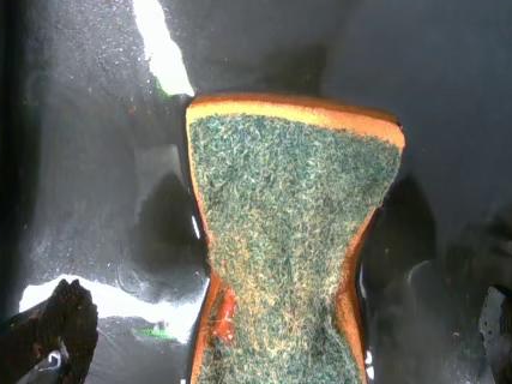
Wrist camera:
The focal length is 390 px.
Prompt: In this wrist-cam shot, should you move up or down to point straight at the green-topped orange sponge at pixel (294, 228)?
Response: Looks like up.

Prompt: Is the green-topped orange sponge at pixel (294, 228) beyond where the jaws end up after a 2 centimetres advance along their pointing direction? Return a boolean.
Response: false

